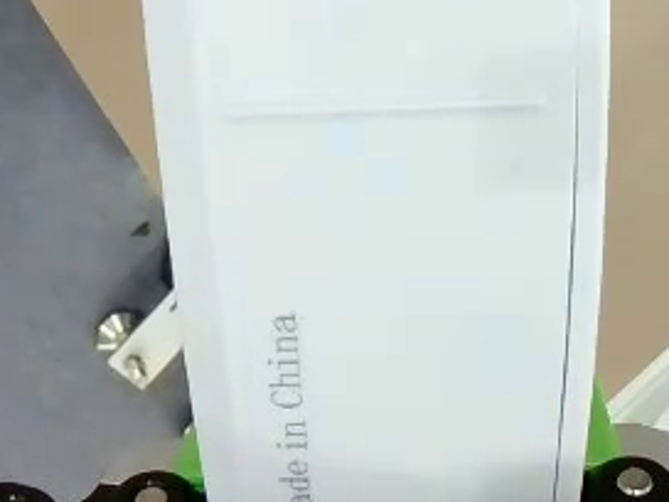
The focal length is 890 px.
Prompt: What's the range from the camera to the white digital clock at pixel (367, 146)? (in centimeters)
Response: Its depth is about 8.9 cm.

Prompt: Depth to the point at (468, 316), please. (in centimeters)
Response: About 9.7 cm from the camera.

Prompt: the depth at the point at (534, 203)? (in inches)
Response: That's 3.6 in.

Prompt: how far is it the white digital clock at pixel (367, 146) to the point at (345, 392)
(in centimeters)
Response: Roughly 2.9 cm in a straight line.

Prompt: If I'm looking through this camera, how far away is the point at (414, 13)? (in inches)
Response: Estimated at 3.3 in.

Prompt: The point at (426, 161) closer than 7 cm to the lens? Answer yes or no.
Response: no

